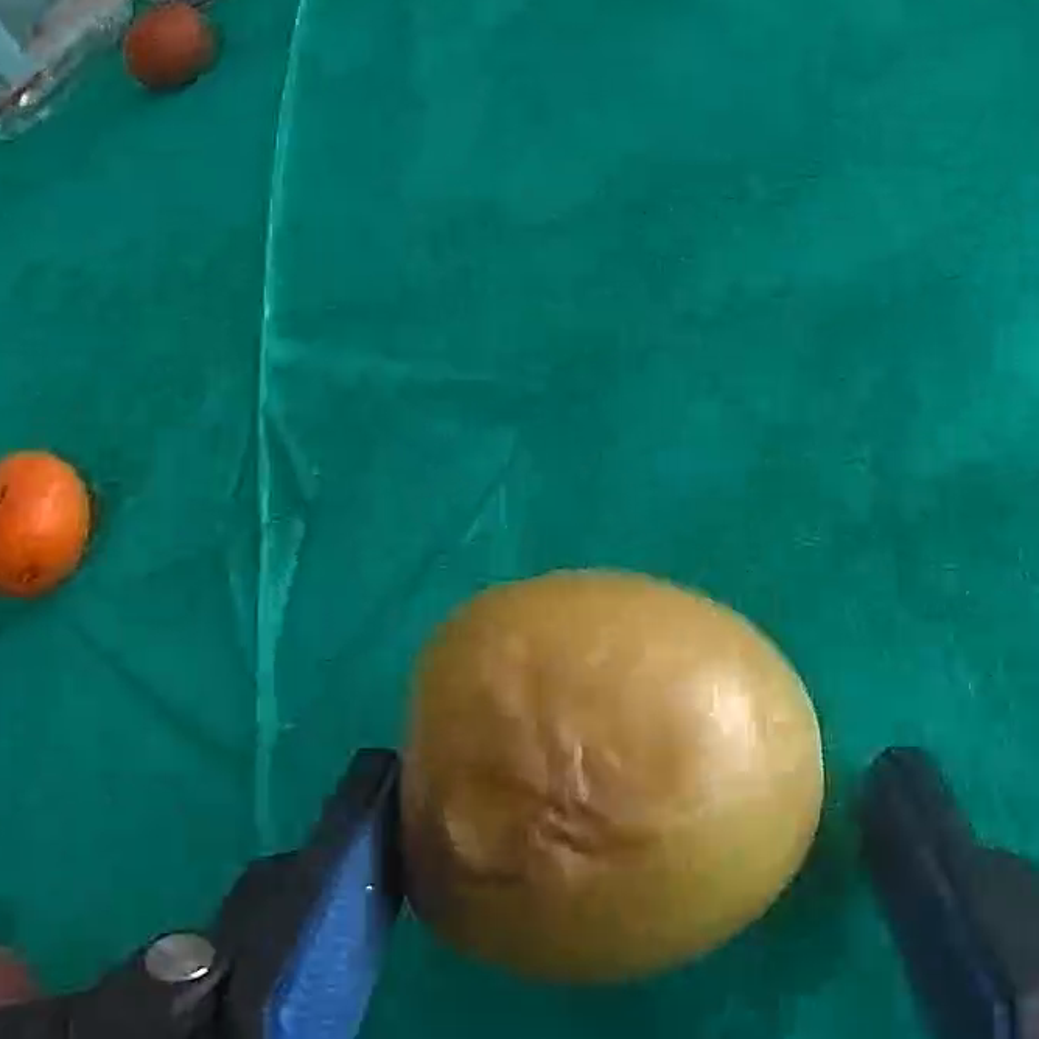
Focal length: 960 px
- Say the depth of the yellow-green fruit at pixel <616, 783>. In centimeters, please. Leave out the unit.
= 9.5
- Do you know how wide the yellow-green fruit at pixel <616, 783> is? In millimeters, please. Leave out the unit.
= 48
